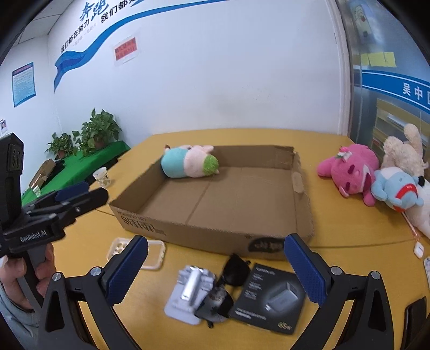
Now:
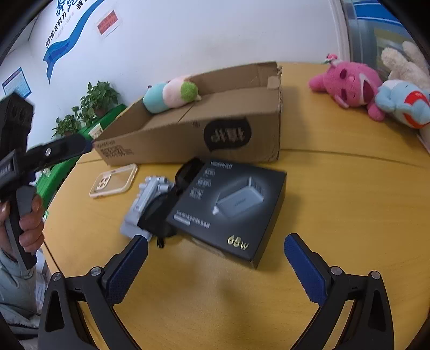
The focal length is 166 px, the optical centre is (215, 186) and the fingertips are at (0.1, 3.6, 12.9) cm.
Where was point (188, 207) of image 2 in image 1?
[245, 304]
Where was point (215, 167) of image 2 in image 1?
[261, 272]
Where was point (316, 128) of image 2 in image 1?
[324, 222]
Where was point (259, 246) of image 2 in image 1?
[296, 326]
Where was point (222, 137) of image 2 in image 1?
[265, 246]
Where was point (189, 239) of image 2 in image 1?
[242, 323]
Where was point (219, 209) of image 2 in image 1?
[270, 306]
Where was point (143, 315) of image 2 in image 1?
out of view
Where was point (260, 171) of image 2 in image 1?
[293, 277]
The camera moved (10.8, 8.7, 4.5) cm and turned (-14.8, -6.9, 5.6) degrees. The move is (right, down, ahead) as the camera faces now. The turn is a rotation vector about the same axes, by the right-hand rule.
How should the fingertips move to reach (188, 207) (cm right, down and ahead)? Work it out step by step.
In image 1: (245, 304)
Lens distortion: too large to triangulate
Estimated depth ≈ 16.6 cm
Right of the camera = (x − centre x) × depth ÷ focal length = (188 − 215) × 16.6 ÷ 166 = -2.7 cm
Down from the camera = (y − centre y) × depth ÷ focal length = (207 − 186) × 16.6 ÷ 166 = 2.1 cm
Offset = (right, down, depth) − fingertips = (-2.7, 2.1, 16.6) − (0.1, 3.6, 12.9) = (-2.8, -1.5, 3.7) cm
Between the fingers? no
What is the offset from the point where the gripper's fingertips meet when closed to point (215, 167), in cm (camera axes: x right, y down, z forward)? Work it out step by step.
In image 1: (261, 272)
Lens distortion: too large to triangulate
Estimated depth ≈ 19.1 cm
Right of the camera ≈ 0.1 cm
Down from the camera ≈ -2.3 cm
Offset = (right, down, depth) − fingertips = (0.1, -2.3, 19.1) − (0.1, 3.6, 12.9) = (0.0, -5.9, 6.2) cm
Between the fingers? no
